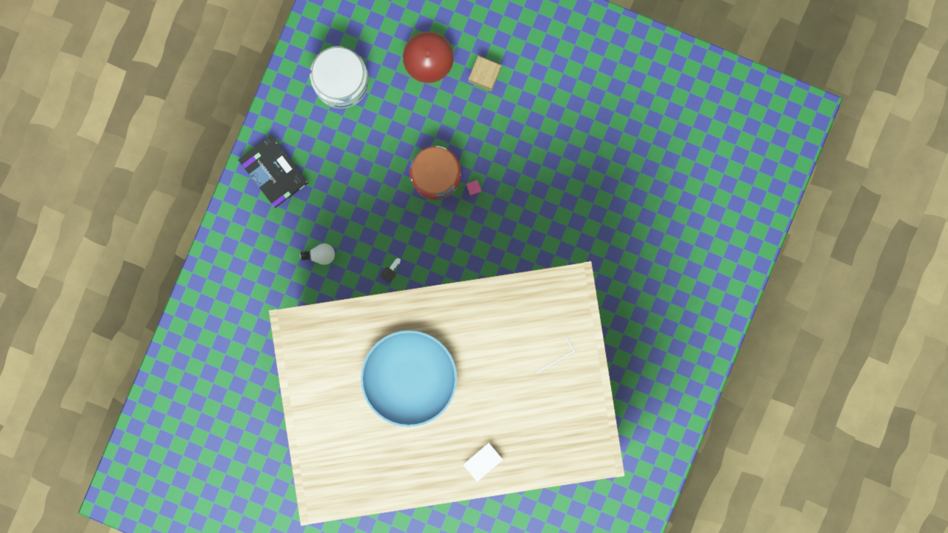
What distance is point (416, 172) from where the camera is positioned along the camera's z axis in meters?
3.804

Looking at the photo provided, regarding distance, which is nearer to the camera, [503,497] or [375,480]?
[375,480]

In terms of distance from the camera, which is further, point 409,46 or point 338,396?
point 409,46

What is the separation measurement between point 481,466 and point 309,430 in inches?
9.26

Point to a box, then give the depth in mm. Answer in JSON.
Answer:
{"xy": [273, 171], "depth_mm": 3871}

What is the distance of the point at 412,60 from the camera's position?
12.600 ft

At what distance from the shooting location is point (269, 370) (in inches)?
152.87

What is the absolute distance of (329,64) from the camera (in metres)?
3.801

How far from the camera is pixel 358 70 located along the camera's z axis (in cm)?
380.0

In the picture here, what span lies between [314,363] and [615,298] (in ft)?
2.366

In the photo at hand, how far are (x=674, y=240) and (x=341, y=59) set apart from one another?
0.591 meters

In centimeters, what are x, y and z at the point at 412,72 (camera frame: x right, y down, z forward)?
(-9.6, -30.0, 385.1)

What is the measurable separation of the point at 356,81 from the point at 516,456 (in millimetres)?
761

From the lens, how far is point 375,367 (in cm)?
330.4

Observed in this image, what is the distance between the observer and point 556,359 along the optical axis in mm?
3319

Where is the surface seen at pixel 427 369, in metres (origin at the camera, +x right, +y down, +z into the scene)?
(-0.062, 0.137, 3.314)

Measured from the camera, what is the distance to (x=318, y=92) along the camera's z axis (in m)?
3.817

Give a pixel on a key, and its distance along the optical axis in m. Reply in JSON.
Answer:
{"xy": [389, 272], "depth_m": 3.888}

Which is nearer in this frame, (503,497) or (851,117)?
(503,497)
